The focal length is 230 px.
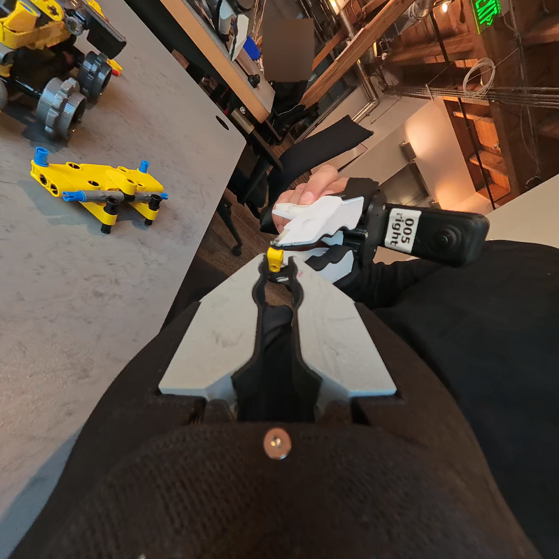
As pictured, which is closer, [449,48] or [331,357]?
[331,357]

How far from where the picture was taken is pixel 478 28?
2.745 meters

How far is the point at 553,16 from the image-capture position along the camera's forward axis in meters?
2.596

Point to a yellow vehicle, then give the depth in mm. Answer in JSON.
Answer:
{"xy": [45, 57], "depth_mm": 161}

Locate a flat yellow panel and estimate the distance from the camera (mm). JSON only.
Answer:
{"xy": [96, 184], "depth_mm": 144}

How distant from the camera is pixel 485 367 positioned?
0.655 feet

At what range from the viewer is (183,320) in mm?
86

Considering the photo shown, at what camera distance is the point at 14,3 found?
0.125 m

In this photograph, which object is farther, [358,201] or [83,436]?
[358,201]

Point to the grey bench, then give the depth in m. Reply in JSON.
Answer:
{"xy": [127, 272], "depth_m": 0.149}

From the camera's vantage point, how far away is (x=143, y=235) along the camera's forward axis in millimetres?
174

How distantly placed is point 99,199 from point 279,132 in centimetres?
328.0

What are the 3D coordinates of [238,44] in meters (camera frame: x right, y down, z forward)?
(-0.090, -0.511, 0.509)

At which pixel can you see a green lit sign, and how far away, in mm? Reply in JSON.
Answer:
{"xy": [487, 13], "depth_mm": 2642}

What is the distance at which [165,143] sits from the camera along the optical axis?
0.889 feet

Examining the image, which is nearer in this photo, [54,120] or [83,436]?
[83,436]

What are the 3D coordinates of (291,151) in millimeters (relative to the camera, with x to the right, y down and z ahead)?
(69, -715, 1311)

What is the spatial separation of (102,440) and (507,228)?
3.291 meters

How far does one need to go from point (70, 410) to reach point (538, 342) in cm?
32.2

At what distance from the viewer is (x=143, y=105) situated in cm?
28.1

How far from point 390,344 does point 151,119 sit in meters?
0.346
